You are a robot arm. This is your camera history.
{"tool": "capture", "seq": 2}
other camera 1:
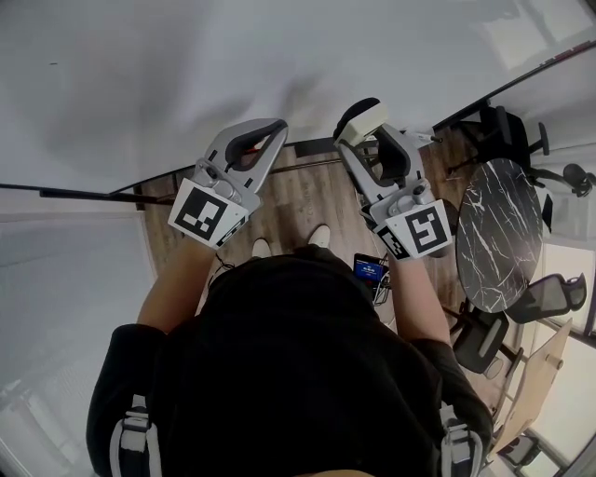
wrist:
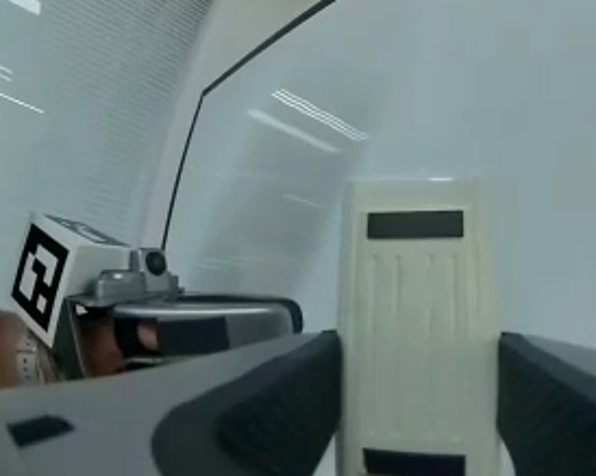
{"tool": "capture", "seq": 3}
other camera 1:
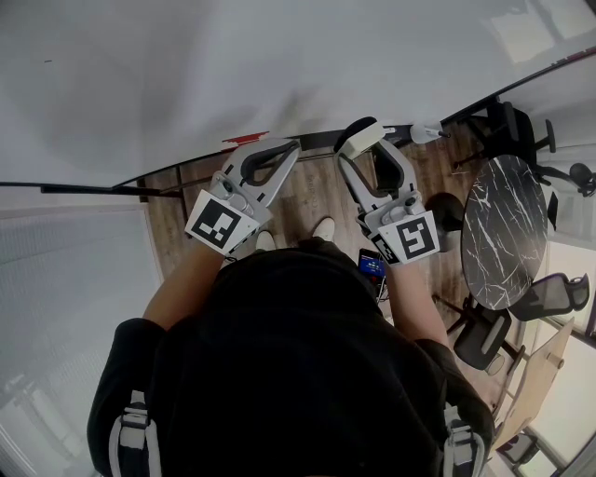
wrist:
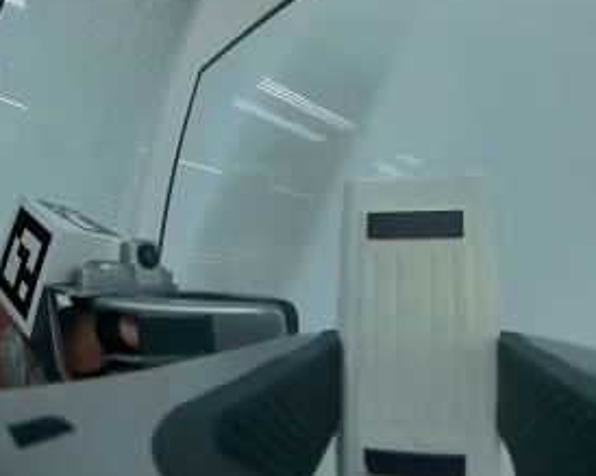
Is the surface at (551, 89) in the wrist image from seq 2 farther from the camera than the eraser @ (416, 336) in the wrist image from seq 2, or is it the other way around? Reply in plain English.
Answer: Of the surface at (551, 89) in the wrist image from seq 2 and the eraser @ (416, 336) in the wrist image from seq 2, the one with the larger depth is the surface at (551, 89) in the wrist image from seq 2.
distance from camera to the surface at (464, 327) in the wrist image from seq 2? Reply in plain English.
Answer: Relative to the camera, the surface at (464, 327) in the wrist image from seq 2 sits at a depth of 9.1 cm.
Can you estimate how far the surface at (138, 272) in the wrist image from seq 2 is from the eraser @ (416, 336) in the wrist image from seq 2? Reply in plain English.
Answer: A string stretched from the eraser @ (416, 336) in the wrist image from seq 2 to the surface at (138, 272) in the wrist image from seq 2 would measure 20.5 cm.
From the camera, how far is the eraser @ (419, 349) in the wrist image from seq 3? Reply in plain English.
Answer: From the lens, the eraser @ (419, 349) in the wrist image from seq 3 is about 10.6 cm away.
